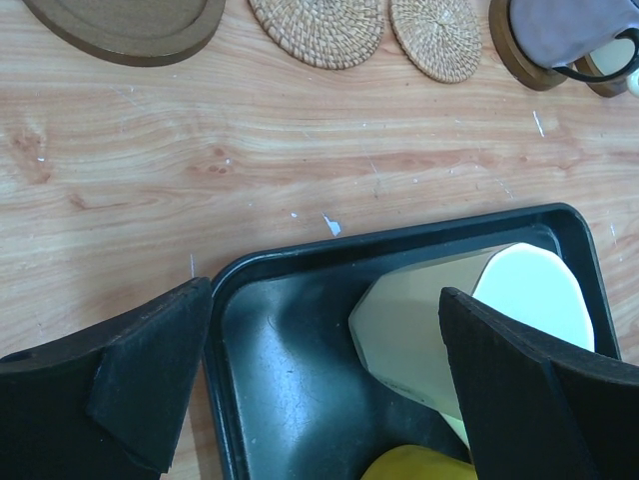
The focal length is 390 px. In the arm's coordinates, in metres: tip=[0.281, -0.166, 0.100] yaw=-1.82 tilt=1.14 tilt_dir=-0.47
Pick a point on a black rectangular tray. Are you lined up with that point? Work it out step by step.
Black rectangular tray: pixel (301, 412)
Spot straight below the gripper: (259, 303)
Offset right in the picture ≈ 0.030 m
Offset up in the picture ≈ -0.062 m
Picture right, in the arm's axes = (cos(yaw), sin(yaw)) = (cos(-1.82), sin(-1.82)) = (-0.247, -0.969)
Picture up, in the arm's axes = (-sin(yaw), cos(yaw)) = (0.969, -0.247)
Move = offset right * picture right + offset up * picture up = 0.030 * (-0.247, -0.969) + (-0.062) * (0.969, -0.247) = (-0.067, -0.014) m
Target = tip + move = (0.281, -0.166) + (-0.067, -0.014) = (0.214, -0.180) m
Length of the move = sqrt((-0.067)^2 + (-0.014)^2) = 0.068 m
Lined up (within 0.02 m)? 0.068 >= 0.02, so no
